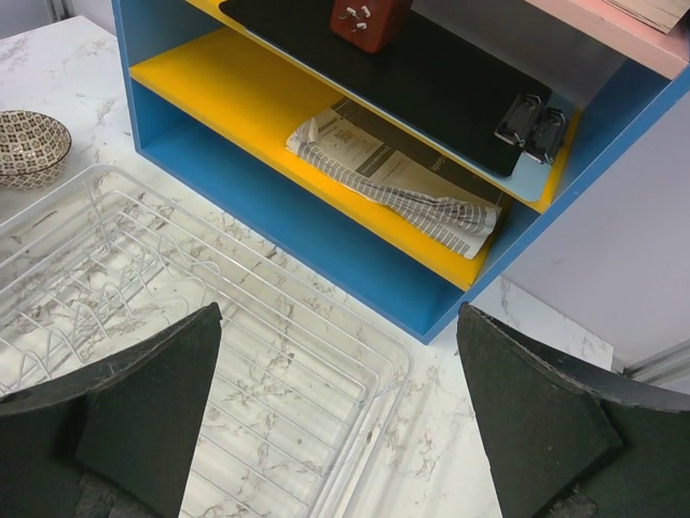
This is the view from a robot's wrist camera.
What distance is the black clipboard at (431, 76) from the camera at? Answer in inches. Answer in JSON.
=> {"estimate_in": 16.5}
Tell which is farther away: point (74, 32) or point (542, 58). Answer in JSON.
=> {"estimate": "point (74, 32)"}
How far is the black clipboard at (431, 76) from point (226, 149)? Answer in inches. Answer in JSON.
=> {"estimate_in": 14.2}
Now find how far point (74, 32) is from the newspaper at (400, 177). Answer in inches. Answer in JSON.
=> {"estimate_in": 26.4}
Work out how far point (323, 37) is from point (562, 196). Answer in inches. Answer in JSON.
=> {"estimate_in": 10.5}
